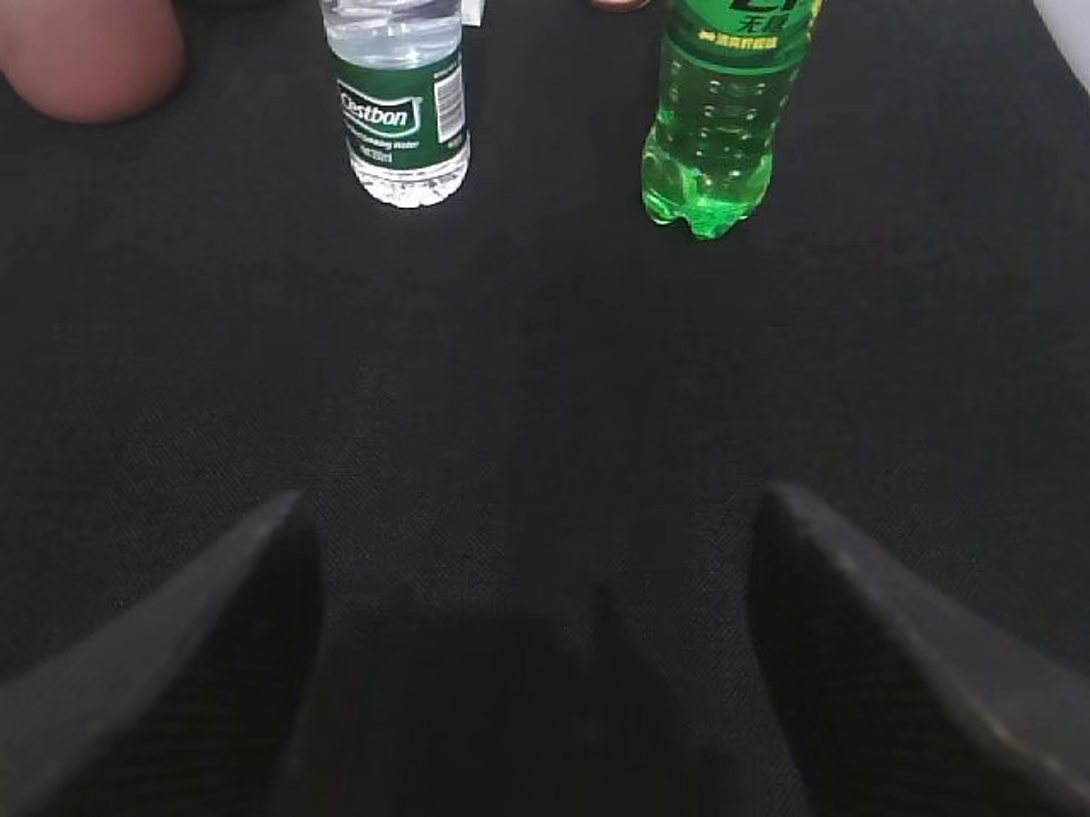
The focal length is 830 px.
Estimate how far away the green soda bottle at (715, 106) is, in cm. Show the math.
Physical span ≈ 4.2 cm
Opposite edges: (658, 90), (777, 124)
Span in pixels = √((777 - 658)² + (124 - 90)²) = 124 px
Depth = focal length × physical span / span in pixels = 830 × 4.2 / 124 = 28.1 cm
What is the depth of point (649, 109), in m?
0.393
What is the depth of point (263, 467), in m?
0.263
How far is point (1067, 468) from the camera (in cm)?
27.4
